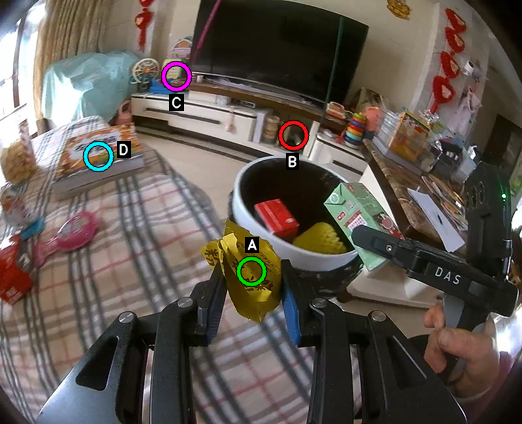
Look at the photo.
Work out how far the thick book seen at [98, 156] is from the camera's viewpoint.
0.245 metres
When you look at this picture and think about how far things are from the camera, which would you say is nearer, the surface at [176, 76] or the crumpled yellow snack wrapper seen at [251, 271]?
the crumpled yellow snack wrapper seen at [251, 271]
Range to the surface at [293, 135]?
1.415 metres
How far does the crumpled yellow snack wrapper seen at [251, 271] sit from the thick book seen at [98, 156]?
0.311 metres
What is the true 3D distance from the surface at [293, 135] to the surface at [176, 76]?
1.079 metres
